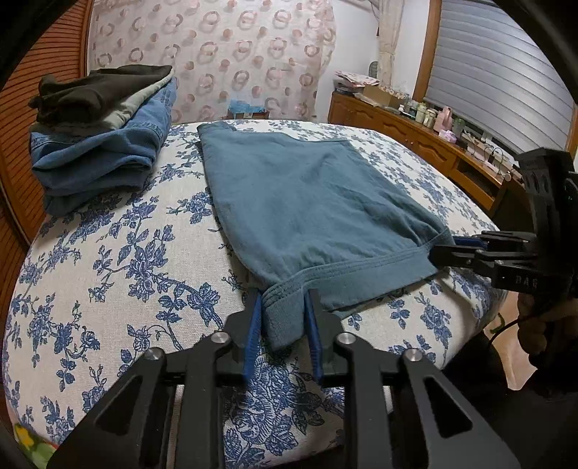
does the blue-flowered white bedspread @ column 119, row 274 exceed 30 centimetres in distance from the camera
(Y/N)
N
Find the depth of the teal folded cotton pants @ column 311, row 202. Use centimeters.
The teal folded cotton pants @ column 311, row 202 lies at roughly 20.1 centimetres from the camera.
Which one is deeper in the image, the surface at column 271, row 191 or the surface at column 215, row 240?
Comparing the surface at column 215, row 240 with the surface at column 271, row 191, the object at greater depth is the surface at column 271, row 191.
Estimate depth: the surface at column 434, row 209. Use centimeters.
The depth of the surface at column 434, row 209 is 26.6 centimetres.
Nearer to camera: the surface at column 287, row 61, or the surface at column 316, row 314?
Weighing the surface at column 287, row 61 against the surface at column 316, row 314 for camera distance, the nearer is the surface at column 316, row 314.
